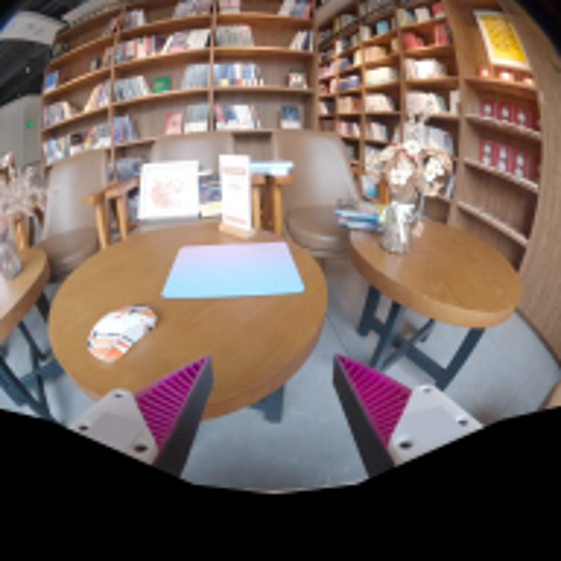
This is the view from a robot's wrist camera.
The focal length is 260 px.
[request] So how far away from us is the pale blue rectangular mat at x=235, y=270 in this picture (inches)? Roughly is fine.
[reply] Somewhere near 20in.
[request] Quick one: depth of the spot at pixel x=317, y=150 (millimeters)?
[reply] 1228mm, roughly.
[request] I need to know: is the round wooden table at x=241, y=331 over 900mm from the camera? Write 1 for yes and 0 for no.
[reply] 0
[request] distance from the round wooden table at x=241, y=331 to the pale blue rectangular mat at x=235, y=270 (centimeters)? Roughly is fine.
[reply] Estimated: 17cm.
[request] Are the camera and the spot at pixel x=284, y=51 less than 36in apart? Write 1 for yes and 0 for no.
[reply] 0
